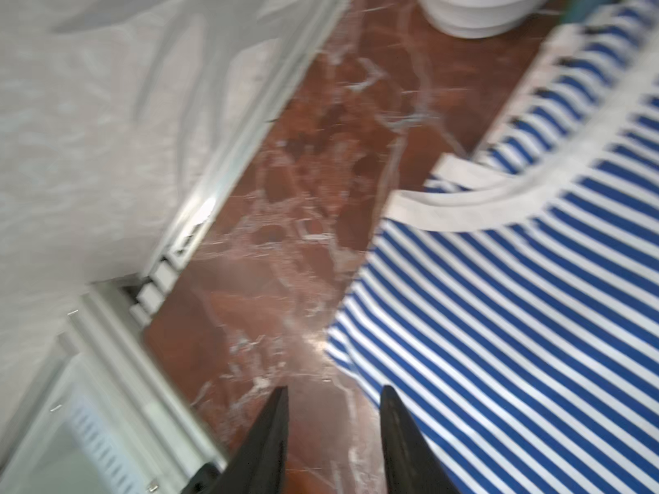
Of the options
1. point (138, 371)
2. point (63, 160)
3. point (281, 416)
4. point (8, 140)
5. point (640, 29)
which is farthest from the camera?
point (138, 371)

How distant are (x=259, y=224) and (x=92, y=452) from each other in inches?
11.98

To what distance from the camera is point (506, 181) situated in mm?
157

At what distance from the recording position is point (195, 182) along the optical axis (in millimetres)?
301

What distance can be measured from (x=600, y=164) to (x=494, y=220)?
2.22 inches

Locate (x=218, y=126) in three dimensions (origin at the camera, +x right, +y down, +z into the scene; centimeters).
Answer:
(-11.3, -11.5, 28.4)

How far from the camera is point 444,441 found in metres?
0.153

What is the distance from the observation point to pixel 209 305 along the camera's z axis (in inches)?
10.69

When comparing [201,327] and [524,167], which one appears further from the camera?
[201,327]

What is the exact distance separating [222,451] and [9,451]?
0.311 meters

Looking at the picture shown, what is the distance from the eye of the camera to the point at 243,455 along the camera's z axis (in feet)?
0.220

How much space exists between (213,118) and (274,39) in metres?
0.092

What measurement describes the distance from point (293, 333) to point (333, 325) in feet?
0.252

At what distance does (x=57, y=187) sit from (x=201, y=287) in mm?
139

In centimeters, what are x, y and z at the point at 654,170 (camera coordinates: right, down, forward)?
(16.1, -3.5, 13.4)

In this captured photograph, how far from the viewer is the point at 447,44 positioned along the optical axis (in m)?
0.210

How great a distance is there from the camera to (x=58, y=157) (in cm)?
22.4

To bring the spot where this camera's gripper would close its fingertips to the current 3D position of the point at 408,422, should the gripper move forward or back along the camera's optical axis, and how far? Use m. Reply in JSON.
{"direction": "back", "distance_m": 0.020}

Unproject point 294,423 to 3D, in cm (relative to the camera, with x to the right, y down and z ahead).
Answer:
(-3.1, 14.4, 24.2)

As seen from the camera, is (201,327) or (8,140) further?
(201,327)

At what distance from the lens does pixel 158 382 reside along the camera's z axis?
0.287m

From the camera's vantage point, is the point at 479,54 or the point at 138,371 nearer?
the point at 479,54

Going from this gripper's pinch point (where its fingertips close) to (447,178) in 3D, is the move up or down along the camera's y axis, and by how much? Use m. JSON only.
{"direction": "up", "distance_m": 0.088}

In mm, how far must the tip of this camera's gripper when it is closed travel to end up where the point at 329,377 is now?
148

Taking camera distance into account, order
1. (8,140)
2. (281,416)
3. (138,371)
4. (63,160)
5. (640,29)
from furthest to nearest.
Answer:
(138,371), (63,160), (8,140), (640,29), (281,416)

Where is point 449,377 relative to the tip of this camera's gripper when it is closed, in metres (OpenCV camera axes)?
(0.067, 0.019, 0.061)

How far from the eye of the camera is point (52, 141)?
0.707 ft
